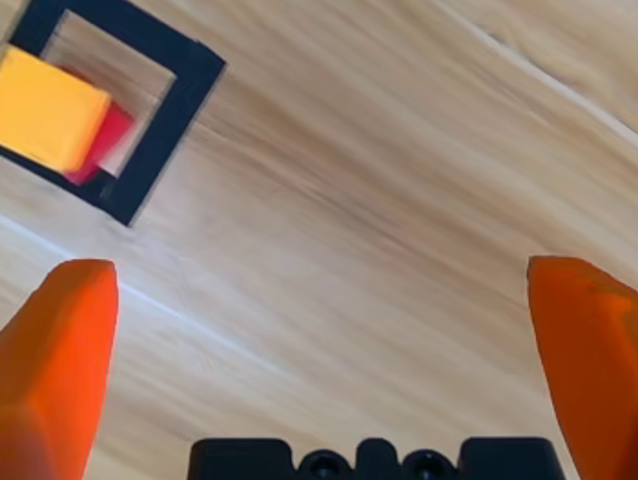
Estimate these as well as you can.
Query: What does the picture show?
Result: Two orange gripper fingers are over a wood-grain surface, with a yellow-orange block on a red one inside a dark square outline.
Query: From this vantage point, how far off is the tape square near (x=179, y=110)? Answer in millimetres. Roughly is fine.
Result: 374 millimetres.
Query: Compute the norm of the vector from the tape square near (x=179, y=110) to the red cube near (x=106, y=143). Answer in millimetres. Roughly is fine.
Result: 46 millimetres.
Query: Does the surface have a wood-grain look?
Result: Yes, it has a light wood-grain pattern.
